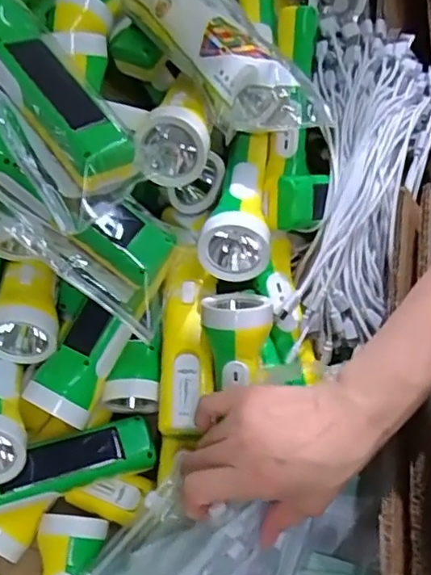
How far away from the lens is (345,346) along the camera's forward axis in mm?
484

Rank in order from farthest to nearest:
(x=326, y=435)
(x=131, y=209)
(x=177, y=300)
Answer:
(x=177, y=300)
(x=131, y=209)
(x=326, y=435)

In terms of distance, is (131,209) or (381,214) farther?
(381,214)

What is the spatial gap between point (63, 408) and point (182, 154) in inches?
8.02

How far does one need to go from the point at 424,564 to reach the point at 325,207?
268 mm

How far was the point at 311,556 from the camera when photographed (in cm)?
41.6

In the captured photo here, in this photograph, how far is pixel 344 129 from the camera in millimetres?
490

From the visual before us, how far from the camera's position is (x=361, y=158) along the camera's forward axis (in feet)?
1.548

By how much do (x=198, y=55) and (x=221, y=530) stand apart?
326mm

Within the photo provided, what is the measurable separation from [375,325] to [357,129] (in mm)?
157

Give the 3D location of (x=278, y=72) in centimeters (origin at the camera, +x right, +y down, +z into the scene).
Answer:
(4.4, -14.9, 42.1)

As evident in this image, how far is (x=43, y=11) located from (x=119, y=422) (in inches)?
14.03

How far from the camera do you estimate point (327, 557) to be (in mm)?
420

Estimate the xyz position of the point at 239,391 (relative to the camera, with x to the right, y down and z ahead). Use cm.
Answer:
(1.6, 6.9, 38.0)

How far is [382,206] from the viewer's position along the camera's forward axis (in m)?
0.469

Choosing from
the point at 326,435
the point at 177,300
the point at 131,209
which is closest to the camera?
the point at 326,435

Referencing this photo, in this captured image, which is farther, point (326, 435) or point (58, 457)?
point (58, 457)

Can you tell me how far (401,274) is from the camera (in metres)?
0.438

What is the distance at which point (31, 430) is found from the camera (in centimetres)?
45.3

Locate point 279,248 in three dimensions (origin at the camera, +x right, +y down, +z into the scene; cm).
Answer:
(5.3, -3.1, 48.4)

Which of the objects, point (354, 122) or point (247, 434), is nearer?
point (247, 434)

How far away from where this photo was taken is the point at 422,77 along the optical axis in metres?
0.526

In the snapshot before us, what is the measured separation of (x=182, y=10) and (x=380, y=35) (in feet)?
0.611
